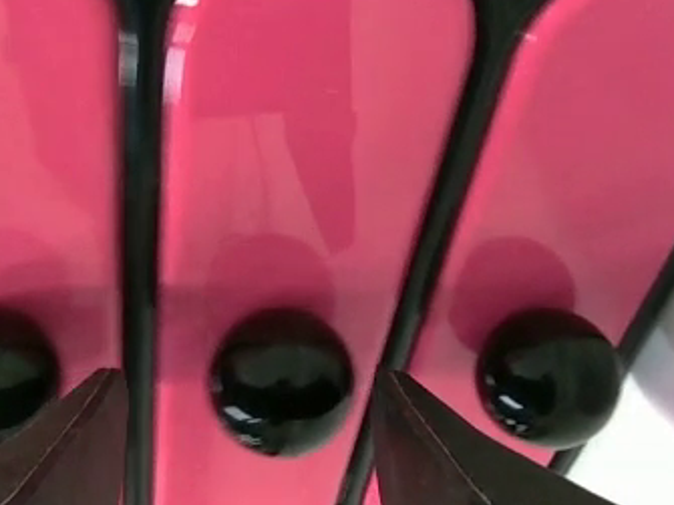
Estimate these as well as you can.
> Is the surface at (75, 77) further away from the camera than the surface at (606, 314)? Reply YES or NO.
NO
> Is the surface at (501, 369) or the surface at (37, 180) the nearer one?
The surface at (37, 180)
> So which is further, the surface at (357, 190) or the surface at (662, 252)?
The surface at (662, 252)
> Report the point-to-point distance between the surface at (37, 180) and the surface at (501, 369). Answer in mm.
102 mm
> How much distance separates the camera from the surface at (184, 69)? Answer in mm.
126 mm
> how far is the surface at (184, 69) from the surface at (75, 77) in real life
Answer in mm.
17 mm
